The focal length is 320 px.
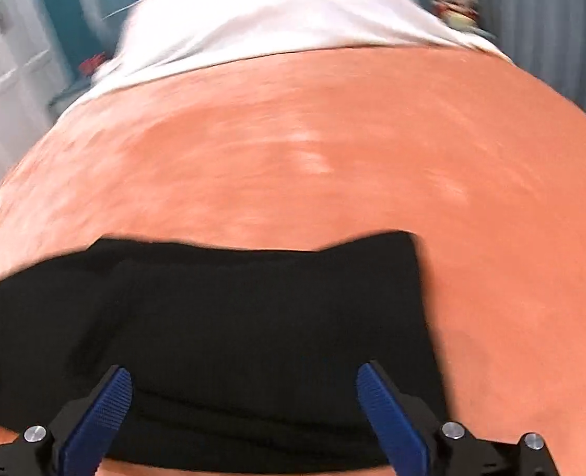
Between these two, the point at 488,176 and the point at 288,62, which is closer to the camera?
the point at 488,176

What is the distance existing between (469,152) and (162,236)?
0.476m

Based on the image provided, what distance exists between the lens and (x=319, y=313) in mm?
253

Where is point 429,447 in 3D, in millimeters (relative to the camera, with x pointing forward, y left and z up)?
(64, -38, -52)

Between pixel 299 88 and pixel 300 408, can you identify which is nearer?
pixel 300 408

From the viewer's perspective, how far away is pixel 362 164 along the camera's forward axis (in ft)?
1.420

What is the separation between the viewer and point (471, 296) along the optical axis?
26.8cm

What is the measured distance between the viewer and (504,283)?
27.3 centimetres

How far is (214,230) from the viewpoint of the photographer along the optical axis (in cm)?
36.2

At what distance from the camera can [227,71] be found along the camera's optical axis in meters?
0.866

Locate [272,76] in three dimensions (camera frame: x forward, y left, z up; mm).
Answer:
(769, 40, 429)

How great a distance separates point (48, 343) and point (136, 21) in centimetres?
147.7

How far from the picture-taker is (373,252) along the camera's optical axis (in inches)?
11.86

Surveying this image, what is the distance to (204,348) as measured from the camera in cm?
23.5

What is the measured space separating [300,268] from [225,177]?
21.3 centimetres

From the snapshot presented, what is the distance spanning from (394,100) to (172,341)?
60.5cm

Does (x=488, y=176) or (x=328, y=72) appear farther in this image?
(x=328, y=72)
